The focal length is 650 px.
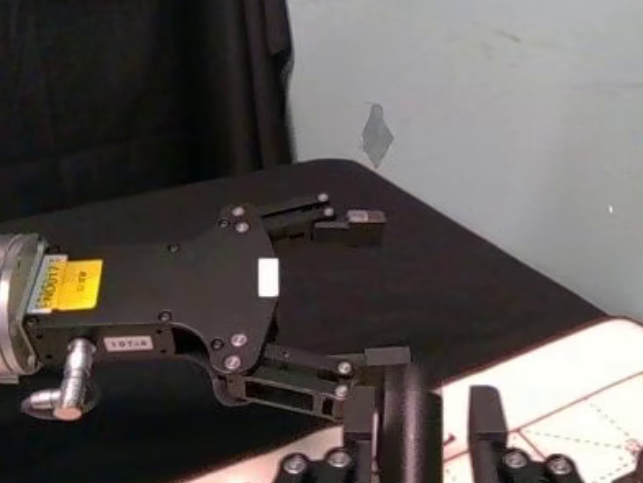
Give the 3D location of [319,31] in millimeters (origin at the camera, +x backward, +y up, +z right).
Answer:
(-803, 264, -1)

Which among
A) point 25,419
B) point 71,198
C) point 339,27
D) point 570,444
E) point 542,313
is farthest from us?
point 71,198

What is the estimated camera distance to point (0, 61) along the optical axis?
77.9cm

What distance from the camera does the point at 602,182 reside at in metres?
0.454

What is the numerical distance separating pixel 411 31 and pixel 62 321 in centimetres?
47.6

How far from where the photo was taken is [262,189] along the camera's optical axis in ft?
2.266

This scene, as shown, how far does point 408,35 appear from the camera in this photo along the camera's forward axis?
0.637 metres

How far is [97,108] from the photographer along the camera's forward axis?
85.9 centimetres

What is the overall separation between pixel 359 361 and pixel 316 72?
64.2cm

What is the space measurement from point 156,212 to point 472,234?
0.311 metres

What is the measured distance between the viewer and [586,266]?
48.4 cm

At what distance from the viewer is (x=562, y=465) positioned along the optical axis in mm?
142

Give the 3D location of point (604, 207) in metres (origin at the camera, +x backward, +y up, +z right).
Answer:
(-0.457, 0.025, 0.211)

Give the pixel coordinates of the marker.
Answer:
[409,452]

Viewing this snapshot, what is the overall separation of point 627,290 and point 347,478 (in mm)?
380

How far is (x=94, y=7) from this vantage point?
81.3 cm

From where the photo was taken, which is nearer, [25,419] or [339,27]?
[25,419]

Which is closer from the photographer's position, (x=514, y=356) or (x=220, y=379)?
(x=220, y=379)
